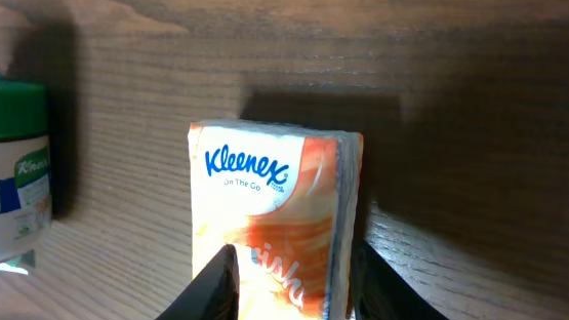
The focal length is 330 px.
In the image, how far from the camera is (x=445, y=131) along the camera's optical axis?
100 mm

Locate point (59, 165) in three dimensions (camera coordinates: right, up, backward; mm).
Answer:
(-128, -3, -188)

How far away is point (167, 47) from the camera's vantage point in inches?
5.58

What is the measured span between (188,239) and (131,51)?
0.090 m

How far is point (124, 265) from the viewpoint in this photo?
177mm

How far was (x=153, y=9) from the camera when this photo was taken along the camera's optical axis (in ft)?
0.466

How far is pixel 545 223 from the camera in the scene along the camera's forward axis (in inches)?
3.67

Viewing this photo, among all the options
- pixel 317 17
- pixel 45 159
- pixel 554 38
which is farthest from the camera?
pixel 45 159

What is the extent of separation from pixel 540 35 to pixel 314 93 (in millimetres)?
66

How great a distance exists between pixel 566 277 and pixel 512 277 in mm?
13

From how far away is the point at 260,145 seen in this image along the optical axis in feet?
0.309

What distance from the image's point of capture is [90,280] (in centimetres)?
19.2

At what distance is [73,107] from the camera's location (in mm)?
176

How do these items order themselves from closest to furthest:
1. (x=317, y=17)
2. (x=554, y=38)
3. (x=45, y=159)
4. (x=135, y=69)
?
1. (x=554, y=38)
2. (x=317, y=17)
3. (x=135, y=69)
4. (x=45, y=159)

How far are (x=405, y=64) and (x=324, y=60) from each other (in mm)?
27

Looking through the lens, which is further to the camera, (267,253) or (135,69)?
(135,69)

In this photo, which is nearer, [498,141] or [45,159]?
[498,141]

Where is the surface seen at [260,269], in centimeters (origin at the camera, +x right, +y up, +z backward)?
(-0.7, -3.2, -9.9)

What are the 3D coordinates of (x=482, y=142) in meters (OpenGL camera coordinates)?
(0.058, 0.005, -0.097)

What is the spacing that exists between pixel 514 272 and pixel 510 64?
0.061 meters

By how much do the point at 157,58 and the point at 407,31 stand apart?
0.104 meters

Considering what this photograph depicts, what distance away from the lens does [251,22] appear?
4.82 inches
